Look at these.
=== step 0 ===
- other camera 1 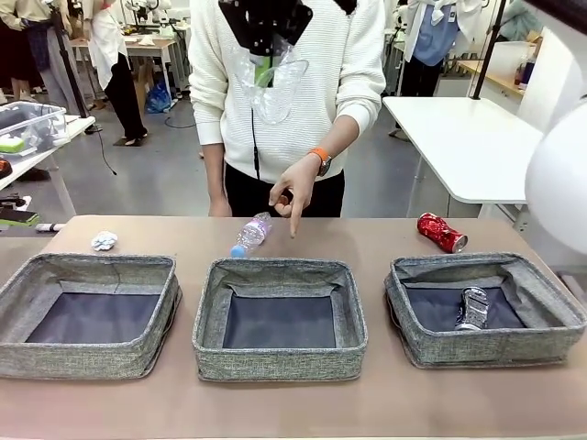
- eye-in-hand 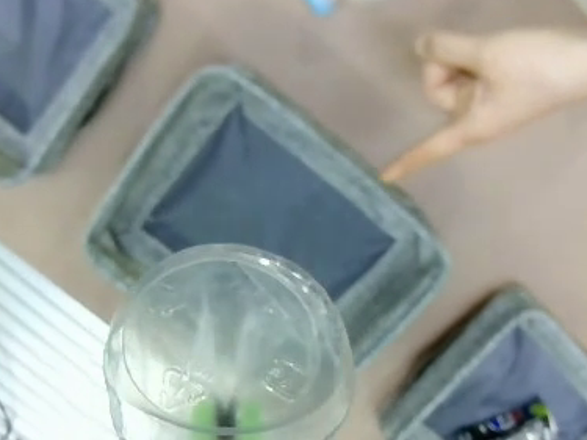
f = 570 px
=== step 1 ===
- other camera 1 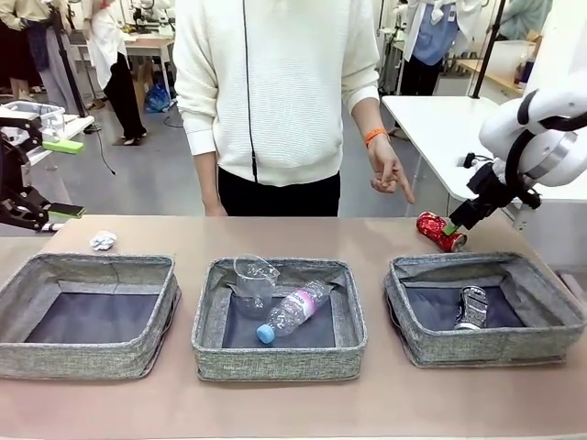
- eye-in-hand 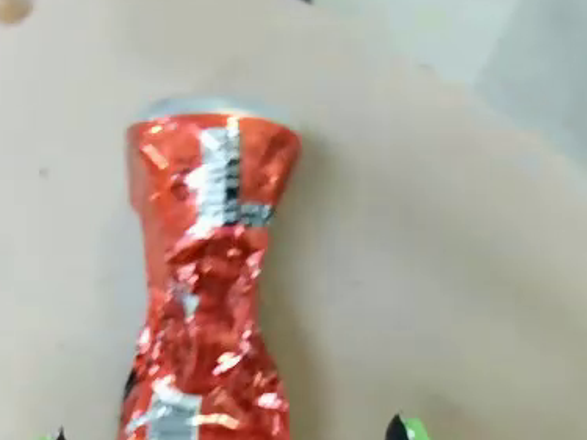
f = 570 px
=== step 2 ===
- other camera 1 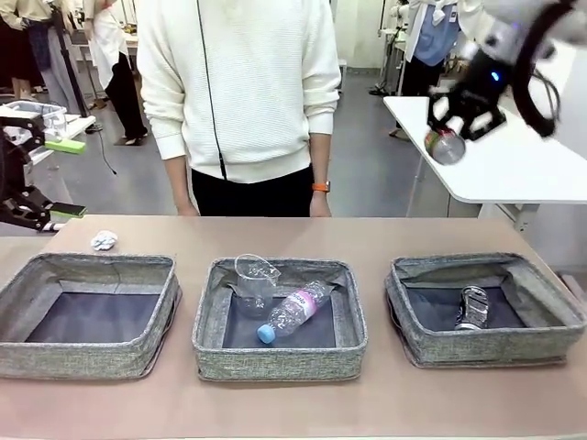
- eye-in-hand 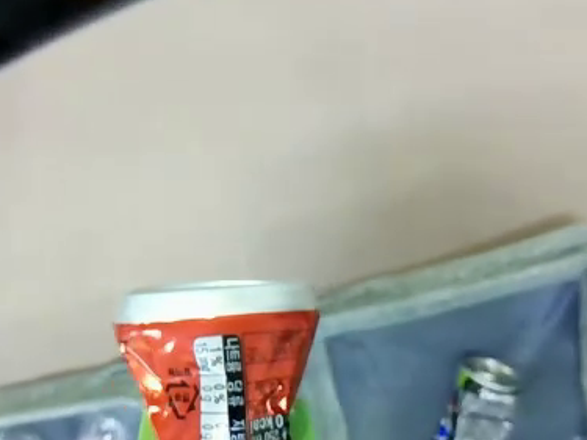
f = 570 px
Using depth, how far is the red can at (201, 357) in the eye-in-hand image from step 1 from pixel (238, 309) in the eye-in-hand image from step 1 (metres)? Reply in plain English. My estimate is 0.016 m.
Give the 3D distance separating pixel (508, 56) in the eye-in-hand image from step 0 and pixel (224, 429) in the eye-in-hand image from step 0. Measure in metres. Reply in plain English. It comes to 0.339 m.
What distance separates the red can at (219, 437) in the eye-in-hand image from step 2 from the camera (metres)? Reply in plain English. Somewhere near 0.116 m.
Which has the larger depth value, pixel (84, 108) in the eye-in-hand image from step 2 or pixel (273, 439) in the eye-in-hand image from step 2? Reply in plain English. That would be pixel (84, 108) in the eye-in-hand image from step 2.
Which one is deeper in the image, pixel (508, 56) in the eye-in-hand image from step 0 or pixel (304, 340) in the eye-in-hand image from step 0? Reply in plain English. Pixel (508, 56) in the eye-in-hand image from step 0.
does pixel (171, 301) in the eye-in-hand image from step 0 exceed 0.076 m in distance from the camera yes
